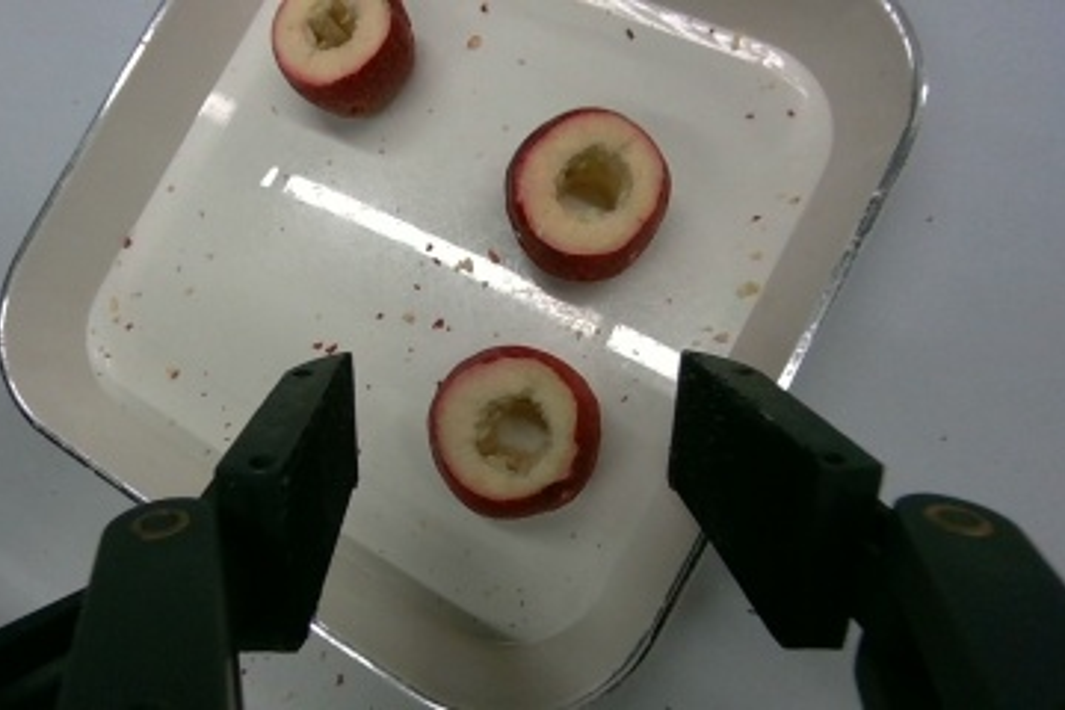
the apple slice located at (x=516, y=409)_width (cm) = 2.9
deeper of the apple slice located at (x=516, y=409) and the shallow white tray = shallow white tray
d(the apple slice located at (x=516, y=409), the cored hawthorn slice located at (x=341, y=39)) (cm) = 8.5
